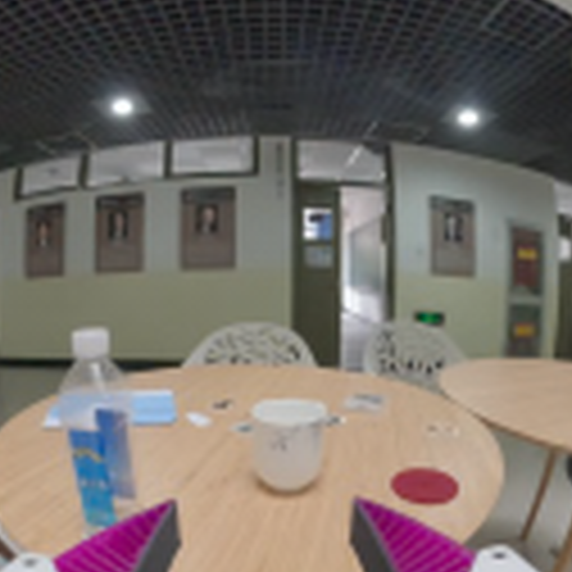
- What's the depth of point (29, 383) in this frame (m)? Tell me briefly.
- Around 3.47 metres.
- What's the depth of point (556, 247) in this frame (m)? Tell me briefly.
- Around 4.36 metres.
- What's the depth of point (215, 215) in this frame (m)? Tell me briefly.
- Around 4.22 metres.
- What's the depth of point (206, 106) in this frame (m)? Tell me briefly.
- Around 3.23 metres.
- What's the depth of point (547, 274) in this frame (m)? Tell me briefly.
- Around 4.37 metres.
- What's the depth of point (211, 79) in this frame (m)? Tell me briefly.
- Around 2.71 metres.
- how far apart point (29, 383) and point (206, 106)
In m, please. Tell me briefly.
- About 3.27 metres.
